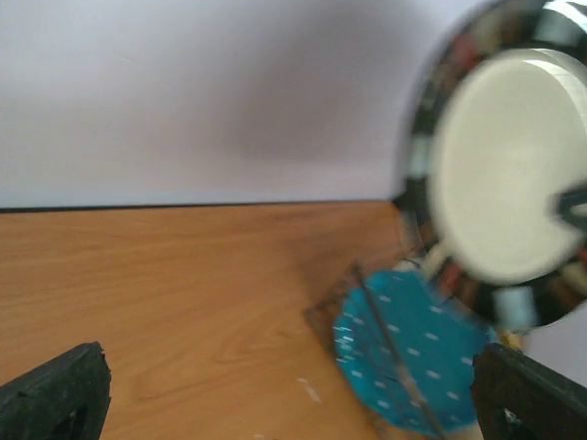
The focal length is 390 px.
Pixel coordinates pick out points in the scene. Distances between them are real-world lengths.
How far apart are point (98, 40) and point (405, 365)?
45.3 centimetres

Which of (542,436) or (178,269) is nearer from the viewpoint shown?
(542,436)

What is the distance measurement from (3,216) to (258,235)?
1.013ft

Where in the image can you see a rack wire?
(382,324)

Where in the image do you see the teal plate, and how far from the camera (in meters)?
[417,349], 0.460 meters

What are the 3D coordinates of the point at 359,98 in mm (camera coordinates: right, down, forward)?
(83, -154, 498)

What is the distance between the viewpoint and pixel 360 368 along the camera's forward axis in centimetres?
50.7

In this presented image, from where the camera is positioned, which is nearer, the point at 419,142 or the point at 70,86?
the point at 419,142

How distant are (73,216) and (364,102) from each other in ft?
1.221

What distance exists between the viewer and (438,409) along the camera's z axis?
0.447 meters

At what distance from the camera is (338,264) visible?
2.130 feet

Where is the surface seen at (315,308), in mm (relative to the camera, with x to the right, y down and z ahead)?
(31, 126, 552)

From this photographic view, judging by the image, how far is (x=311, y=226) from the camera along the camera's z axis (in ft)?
2.176

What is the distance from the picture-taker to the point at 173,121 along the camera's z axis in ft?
1.255

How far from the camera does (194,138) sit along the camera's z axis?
0.417 metres

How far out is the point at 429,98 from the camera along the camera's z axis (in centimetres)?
25.9

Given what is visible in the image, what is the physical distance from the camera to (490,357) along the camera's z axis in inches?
3.43

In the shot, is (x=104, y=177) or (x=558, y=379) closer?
(x=558, y=379)

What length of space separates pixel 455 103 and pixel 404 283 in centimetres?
26.0
